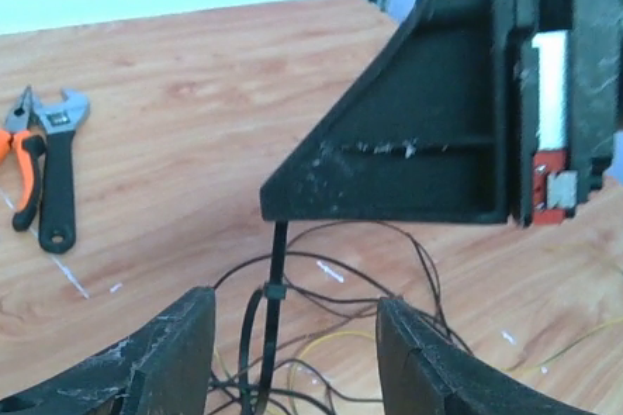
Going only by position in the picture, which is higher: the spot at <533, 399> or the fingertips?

In the picture, the fingertips appear higher than the spot at <533, 399>.

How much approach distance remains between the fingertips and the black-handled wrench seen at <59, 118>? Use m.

About 0.292 metres, forward only.

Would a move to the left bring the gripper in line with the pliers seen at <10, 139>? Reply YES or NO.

YES

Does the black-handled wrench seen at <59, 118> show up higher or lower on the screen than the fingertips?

The black-handled wrench seen at <59, 118> is higher in the picture.

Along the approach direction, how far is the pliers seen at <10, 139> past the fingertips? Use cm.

I'd say 24.7 centimetres.

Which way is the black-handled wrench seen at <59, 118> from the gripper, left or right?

Left.

